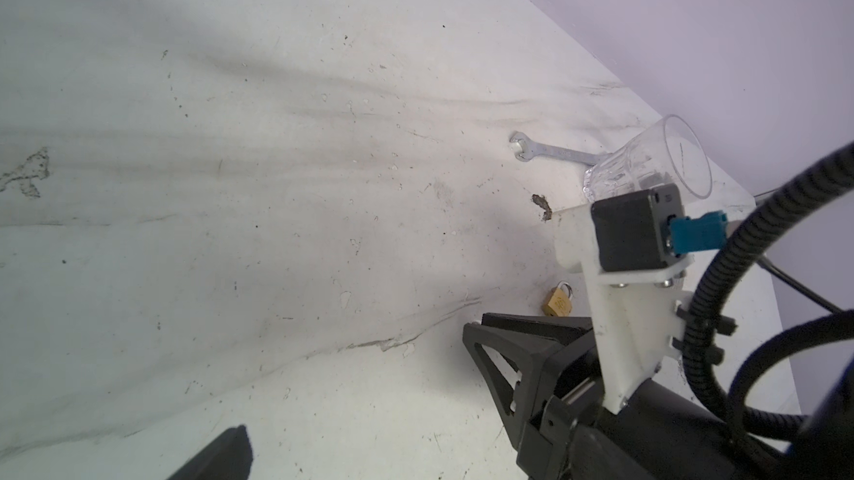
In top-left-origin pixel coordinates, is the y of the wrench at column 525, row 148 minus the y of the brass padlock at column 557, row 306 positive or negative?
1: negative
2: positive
1
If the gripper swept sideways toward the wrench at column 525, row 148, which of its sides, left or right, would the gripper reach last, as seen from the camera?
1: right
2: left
1
